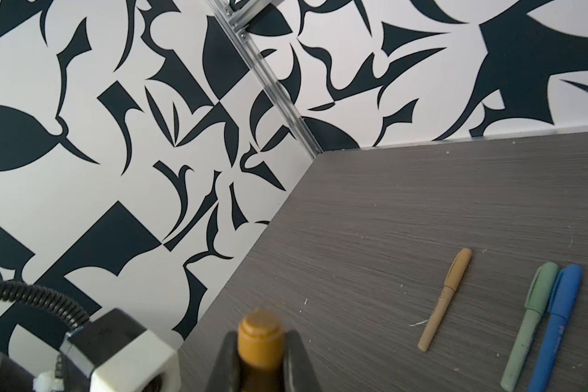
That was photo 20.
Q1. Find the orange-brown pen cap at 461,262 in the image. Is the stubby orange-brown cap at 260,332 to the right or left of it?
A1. left

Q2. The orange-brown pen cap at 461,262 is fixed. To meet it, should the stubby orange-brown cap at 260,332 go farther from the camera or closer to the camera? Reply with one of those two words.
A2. farther

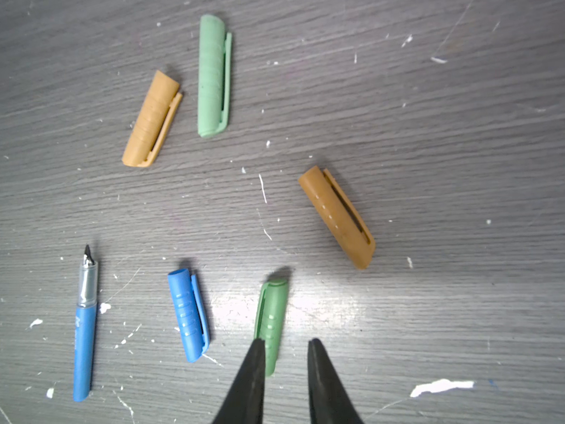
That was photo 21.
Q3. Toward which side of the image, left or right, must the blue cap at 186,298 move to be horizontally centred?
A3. right

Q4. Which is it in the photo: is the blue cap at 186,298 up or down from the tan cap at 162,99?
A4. down

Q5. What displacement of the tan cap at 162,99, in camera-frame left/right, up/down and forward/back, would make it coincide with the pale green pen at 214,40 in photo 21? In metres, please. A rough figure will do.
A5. 0.03 m to the right, 0.03 m up, 0.01 m back

